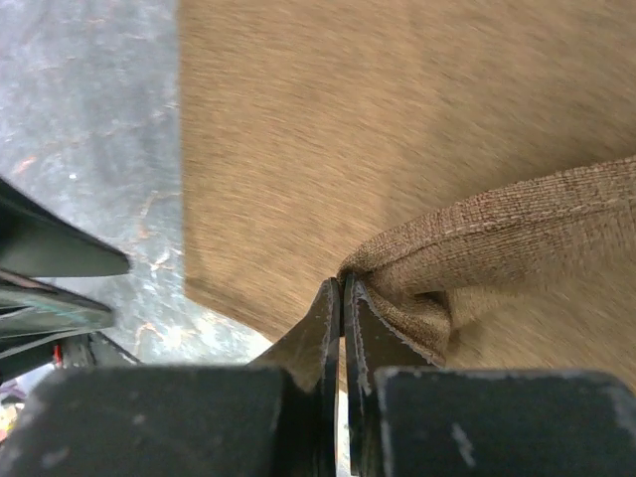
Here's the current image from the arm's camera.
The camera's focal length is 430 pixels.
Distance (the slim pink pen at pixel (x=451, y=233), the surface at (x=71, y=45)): not in view
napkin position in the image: (x=526, y=214)
